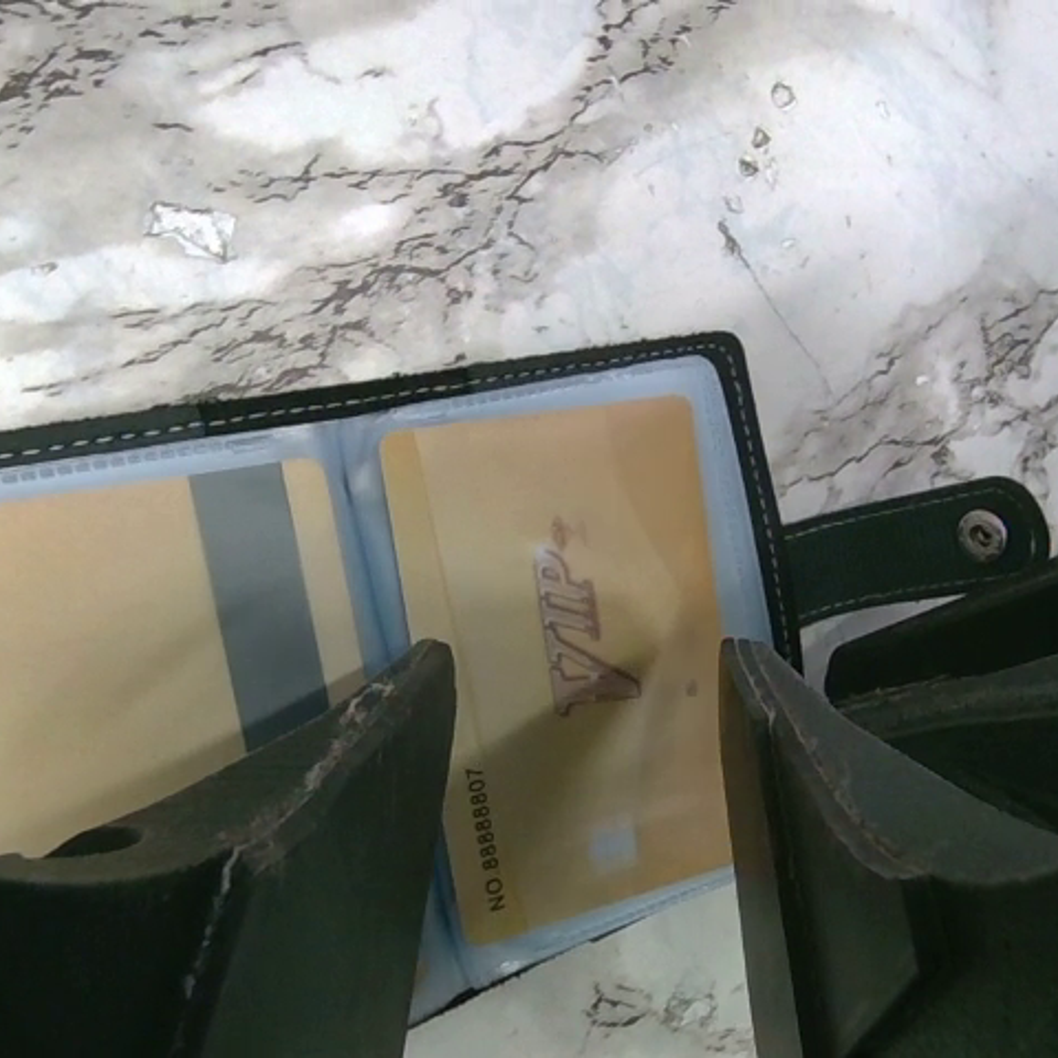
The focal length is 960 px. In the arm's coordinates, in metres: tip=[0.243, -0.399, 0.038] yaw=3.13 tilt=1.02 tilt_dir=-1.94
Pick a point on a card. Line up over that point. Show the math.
Card: pixel (547, 505)
Spot straight below the gripper: (557, 656)
Gap right in the picture ≈ -0.001 m
Gap up in the picture ≈ 0.025 m
Picture right, in the arm's axes = (cos(yaw), sin(yaw)) = (cos(3.13), sin(3.13)) = (-1.000, 0.012)
Picture up, in the arm's axes = (-sin(yaw), cos(yaw)) = (-0.012, -1.000)
Move = gap right × picture right + gap up × picture up = -0.001 × (-1.000, 0.012) + 0.025 × (-0.012, -1.000) = (0.001, -0.025) m
Target = tip + move = (0.243, -0.399) + (0.001, -0.025) = (0.244, -0.424) m
Distance to move = √(0.001² + (-0.025)²) = 0.025 m
Lined up to begin with (within 0.02 m)? 0.025 ≥ 0.02, so no
